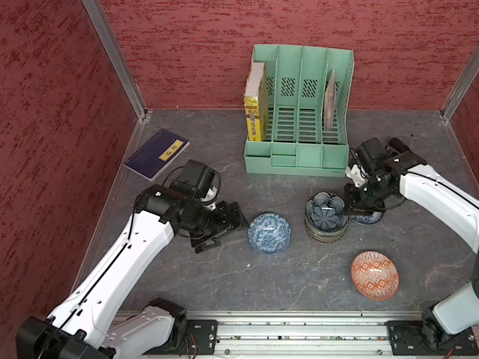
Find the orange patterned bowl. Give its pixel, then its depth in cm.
(373, 273), 84.1 cm
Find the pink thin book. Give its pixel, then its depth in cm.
(330, 92), 102.8 cm
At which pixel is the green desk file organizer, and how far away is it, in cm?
(308, 88), 118.2 cm
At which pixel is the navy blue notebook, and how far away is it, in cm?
(154, 154), 109.2 cm
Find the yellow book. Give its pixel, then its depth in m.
(255, 93), 0.906 m
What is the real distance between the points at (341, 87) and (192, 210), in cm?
76.7
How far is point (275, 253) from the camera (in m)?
0.869
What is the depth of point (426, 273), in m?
0.858
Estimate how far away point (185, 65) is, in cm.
111.5
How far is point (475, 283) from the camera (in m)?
0.491
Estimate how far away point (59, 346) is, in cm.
43.4
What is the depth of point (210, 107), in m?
1.256
